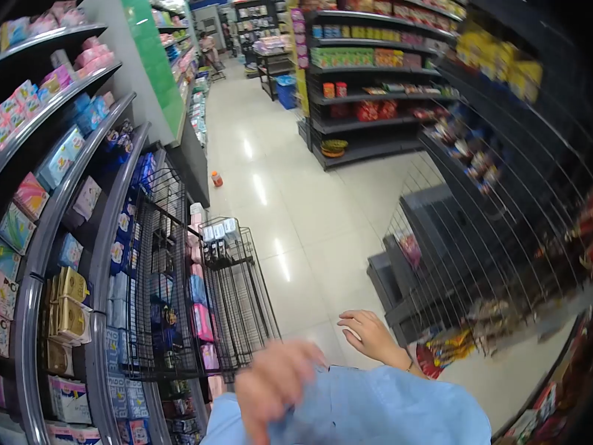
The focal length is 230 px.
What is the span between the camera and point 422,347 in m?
0.984

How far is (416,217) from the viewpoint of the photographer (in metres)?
0.844

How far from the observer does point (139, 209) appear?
86.7 centimetres

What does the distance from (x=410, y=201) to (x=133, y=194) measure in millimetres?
1306

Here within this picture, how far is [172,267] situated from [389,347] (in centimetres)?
111.5

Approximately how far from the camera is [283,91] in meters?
2.982

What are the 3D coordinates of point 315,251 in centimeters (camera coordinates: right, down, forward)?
(14.3, 21.9, 173.3)

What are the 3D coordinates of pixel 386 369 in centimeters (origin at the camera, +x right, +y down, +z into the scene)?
(17.8, 27.7, 34.4)

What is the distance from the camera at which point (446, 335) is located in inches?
32.99

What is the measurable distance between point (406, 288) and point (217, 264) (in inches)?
39.57

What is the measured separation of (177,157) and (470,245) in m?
1.871

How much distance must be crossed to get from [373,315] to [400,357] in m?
0.110

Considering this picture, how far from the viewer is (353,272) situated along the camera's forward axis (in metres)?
1.532

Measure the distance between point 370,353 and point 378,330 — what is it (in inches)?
1.89

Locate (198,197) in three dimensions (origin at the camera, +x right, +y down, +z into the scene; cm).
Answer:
(-87.9, -22.9, 191.9)

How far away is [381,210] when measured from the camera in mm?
2032

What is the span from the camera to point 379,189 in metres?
2.111

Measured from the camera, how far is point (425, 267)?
84.0 centimetres
